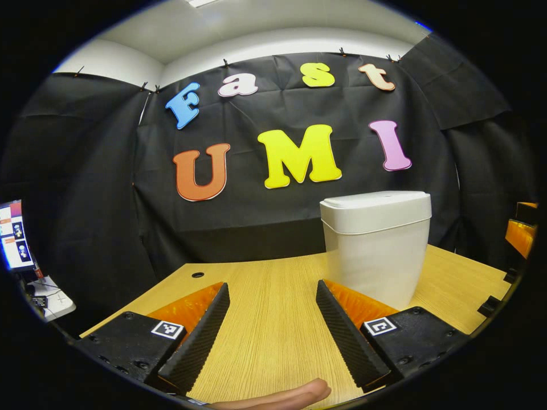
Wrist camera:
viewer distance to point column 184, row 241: 74.1 centimeters.
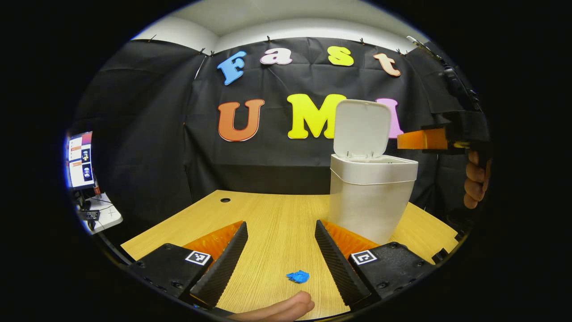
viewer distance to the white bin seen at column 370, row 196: 23.5 centimeters.
